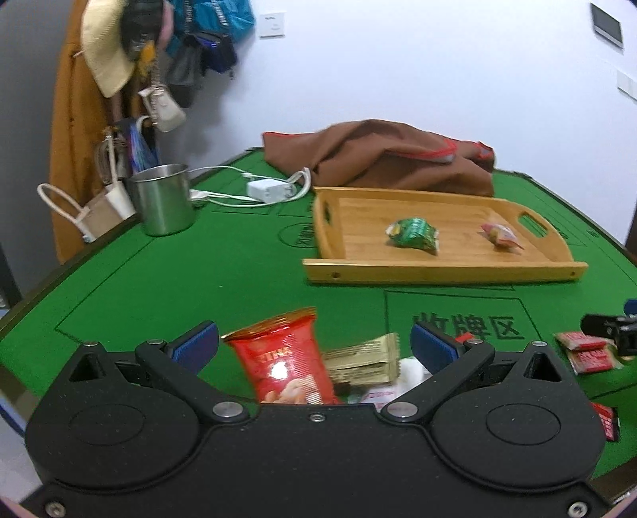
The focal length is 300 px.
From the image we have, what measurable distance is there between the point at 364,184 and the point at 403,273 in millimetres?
259

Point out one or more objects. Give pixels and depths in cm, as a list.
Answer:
- wooden tray [442, 271]: 28.3 cm
- pink packet [501, 235]: 33.5 cm
- steel mug [163, 199]: 37.5 cm
- green packet [414, 233]: 33.8 cm
- brown cloth bag [382, 157]: 48.8 cm
- red snack bag [287, 358]: 16.0 cm

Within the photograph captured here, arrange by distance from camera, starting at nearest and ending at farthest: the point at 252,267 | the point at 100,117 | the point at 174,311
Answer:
the point at 174,311, the point at 252,267, the point at 100,117

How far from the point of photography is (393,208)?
0.47 metres

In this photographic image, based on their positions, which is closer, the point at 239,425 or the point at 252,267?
the point at 239,425

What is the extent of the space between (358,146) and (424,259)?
0.26 metres

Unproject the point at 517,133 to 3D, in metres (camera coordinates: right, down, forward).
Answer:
(0.696, -0.411, 0.800)

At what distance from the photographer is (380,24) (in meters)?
0.73

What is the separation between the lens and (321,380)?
0.15 m

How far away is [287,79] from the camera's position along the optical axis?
0.86m

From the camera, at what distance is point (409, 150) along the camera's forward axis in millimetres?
468

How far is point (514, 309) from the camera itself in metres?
0.26

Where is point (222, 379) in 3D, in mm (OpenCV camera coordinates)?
(-68, 92, 193)

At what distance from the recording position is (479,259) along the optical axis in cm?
32.7

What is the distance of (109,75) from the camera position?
49.4 centimetres

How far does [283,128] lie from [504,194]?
720 millimetres

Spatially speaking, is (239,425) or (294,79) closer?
(239,425)

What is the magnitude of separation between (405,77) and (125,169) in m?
0.91
